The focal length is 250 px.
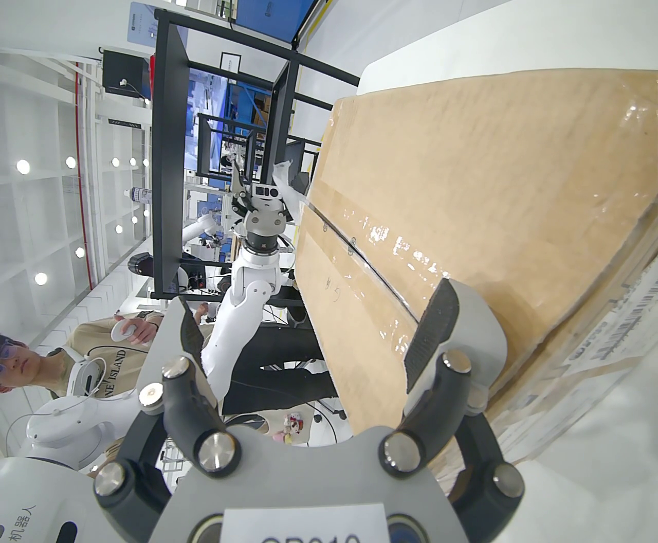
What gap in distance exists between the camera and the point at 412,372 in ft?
0.27

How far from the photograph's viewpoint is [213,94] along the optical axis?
246.3cm

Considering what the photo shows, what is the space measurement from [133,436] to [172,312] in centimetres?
4.6

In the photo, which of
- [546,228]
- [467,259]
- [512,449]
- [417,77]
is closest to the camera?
[546,228]

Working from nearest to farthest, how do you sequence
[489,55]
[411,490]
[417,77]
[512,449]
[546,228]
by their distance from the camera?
1. [411,490]
2. [546,228]
3. [512,449]
4. [489,55]
5. [417,77]

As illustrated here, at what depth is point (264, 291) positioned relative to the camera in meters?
0.50

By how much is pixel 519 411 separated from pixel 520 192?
0.09 meters

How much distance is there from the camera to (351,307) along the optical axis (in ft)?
0.65

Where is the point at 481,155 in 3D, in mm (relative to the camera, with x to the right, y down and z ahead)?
(68, -49, 100)

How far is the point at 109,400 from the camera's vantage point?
489 millimetres

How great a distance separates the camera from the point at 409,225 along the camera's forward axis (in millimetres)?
139

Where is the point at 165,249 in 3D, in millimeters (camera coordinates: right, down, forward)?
(-481, -70, 760)

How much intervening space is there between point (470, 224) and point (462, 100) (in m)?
0.06

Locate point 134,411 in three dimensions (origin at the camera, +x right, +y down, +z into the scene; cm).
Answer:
(-39.5, 29.2, 51.4)

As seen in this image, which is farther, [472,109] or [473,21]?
[473,21]

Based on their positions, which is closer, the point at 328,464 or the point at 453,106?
the point at 328,464

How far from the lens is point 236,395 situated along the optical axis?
0.89 m

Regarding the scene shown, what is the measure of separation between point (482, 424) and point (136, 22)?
3753mm

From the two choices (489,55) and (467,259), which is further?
(489,55)

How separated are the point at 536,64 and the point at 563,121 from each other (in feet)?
0.81

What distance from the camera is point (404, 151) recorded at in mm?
150

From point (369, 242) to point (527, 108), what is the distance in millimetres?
110

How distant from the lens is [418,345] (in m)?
0.08
